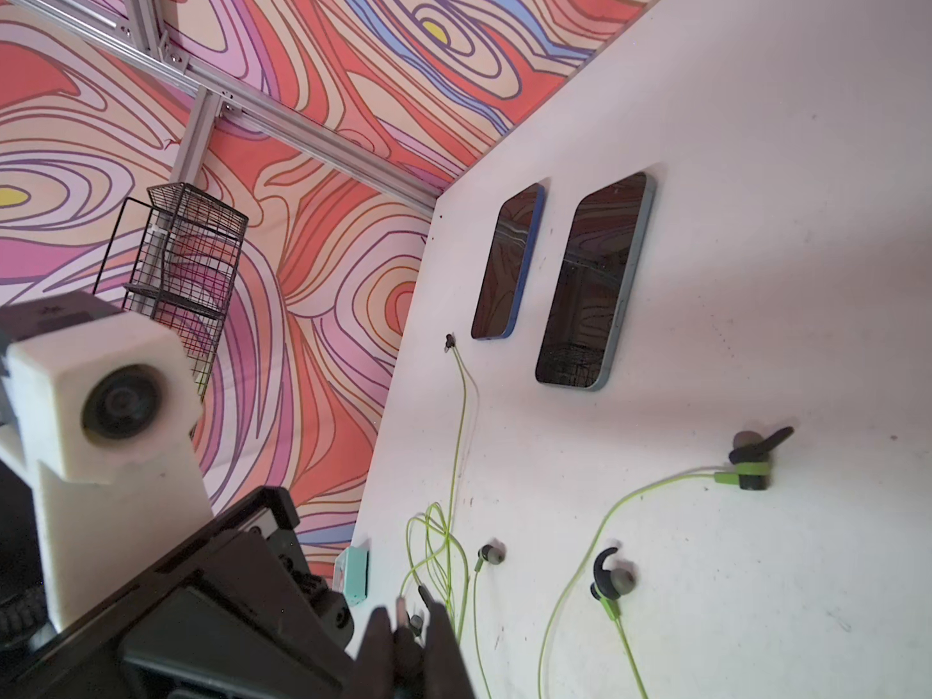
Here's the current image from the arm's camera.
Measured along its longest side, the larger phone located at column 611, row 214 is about 15cm.
